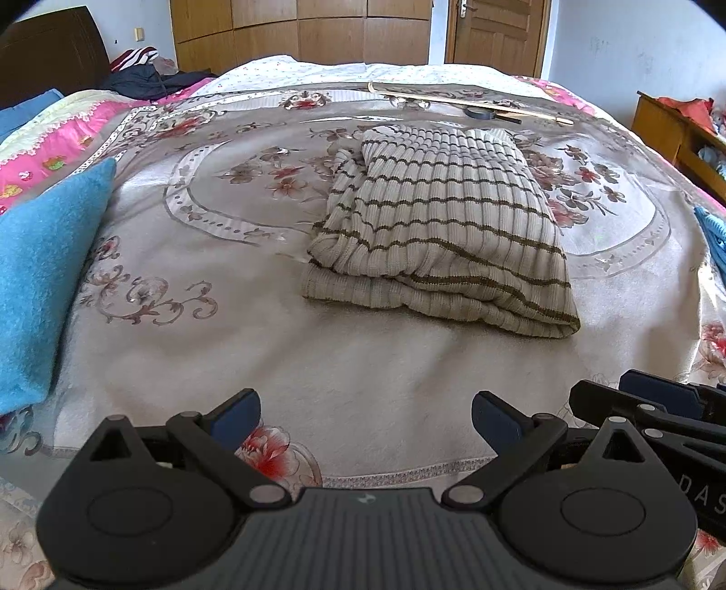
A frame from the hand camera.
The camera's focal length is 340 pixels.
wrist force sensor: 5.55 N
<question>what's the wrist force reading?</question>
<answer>5.55 N</answer>
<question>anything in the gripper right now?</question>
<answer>No, the jaws are open and empty.</answer>
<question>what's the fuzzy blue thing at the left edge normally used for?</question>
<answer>Resting your head or leaning on, like a pillow or cushion.</answer>
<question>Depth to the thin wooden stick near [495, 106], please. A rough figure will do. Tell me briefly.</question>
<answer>Estimated at 58 centimetres.</answer>
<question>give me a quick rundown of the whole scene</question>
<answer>A black two-jaw gripper is over a bed covered with a shiny beige floral spread. A folded cream-and-brown striped knit fabric lies in the middle, with a thin stick behind it and a blue cushion on the left. Wooden panels and a brown door are at the back, with a wooden piece of furniture holding some items on the right.</answer>
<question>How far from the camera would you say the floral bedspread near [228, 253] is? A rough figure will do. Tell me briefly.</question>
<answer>It's about 25 centimetres away.</answer>
